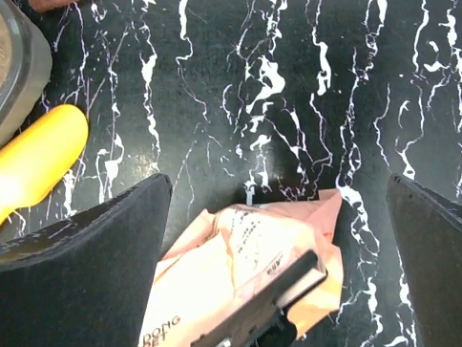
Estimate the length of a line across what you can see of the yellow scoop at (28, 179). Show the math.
True size ≈ 6.1 cm
Edge pixels: (3, 148), (43, 199)
Apparent size = √((43 − 3)² + (199 − 148)²) = 65 px
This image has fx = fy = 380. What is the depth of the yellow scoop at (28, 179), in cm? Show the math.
Depth = focal length × true size / apparent size = 380 × 6.1 / 65 = 35.7 cm
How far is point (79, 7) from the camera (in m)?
0.38
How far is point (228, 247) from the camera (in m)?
0.30
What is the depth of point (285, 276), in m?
0.23
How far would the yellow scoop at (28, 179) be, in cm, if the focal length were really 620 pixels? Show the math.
Depth = focal length × true size / apparent size = 620 × 6.1 / 65 = 58.2 cm
